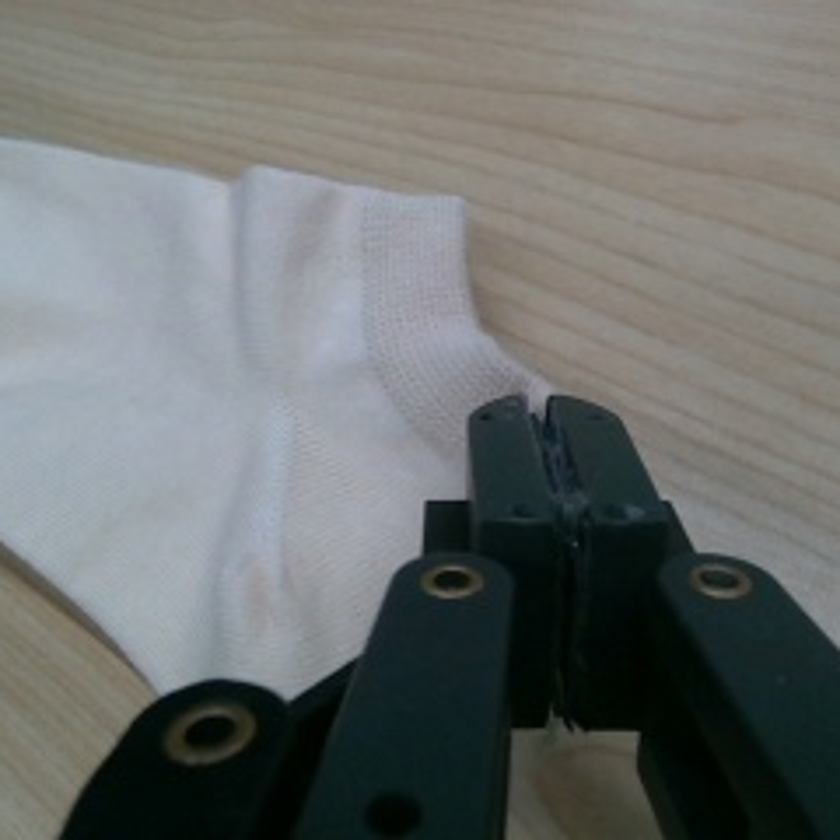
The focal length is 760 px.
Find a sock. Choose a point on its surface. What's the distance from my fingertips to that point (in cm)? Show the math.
Where the fingertips would meet: pixel (538, 463), depth ≈ 11.2 cm
Sock: pixel (162, 358), depth ≈ 13.6 cm
Forward = object depth − fingertip depth = 13.6 − 11.2 = 2.4 cm
Right of the fingertips ≈ -6.5 cm
Down from the fingertips ≈ -1.7 cm
Distance = √(forward² + right² + down²) = √(2.4² + (-6.5)² + (-1.7)²) = 7.1 cm
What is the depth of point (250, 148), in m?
0.19
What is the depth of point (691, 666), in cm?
6.4
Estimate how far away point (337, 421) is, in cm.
10.3
